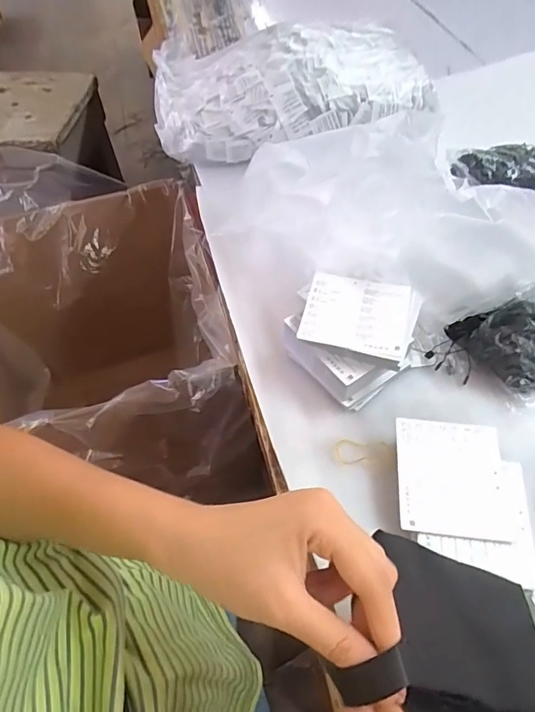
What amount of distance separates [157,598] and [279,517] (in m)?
0.178

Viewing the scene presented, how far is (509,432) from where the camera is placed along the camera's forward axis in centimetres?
43.9

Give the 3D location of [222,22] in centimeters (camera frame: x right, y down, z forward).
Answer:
(-10.1, -75.6, 101.7)

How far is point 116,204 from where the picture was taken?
0.952 meters

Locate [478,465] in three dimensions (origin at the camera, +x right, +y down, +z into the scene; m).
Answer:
(0.185, 0.097, 0.395)

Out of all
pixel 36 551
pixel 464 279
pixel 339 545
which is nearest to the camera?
pixel 339 545

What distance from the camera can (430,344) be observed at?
48.5 centimetres

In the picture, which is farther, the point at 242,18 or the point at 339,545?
the point at 242,18

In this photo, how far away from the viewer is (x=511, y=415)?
449 millimetres

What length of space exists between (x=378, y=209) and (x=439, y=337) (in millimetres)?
150

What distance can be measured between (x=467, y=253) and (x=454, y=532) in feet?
0.869

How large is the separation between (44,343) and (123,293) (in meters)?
0.222

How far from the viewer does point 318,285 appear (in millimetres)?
471

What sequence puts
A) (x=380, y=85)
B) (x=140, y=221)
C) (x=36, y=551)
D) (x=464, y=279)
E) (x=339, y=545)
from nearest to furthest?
(x=339, y=545)
(x=36, y=551)
(x=464, y=279)
(x=380, y=85)
(x=140, y=221)

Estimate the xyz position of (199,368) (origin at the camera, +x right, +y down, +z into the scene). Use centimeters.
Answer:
(-10.5, 2.0, 69.0)

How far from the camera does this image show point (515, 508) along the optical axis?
374mm

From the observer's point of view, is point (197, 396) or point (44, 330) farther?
point (44, 330)

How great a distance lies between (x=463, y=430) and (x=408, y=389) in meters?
0.077

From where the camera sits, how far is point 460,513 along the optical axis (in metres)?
0.373

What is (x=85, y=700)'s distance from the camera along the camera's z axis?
0.846 feet

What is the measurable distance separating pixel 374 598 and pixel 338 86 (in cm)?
66.4

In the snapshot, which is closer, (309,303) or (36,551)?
(36,551)

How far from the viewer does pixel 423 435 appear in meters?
0.410
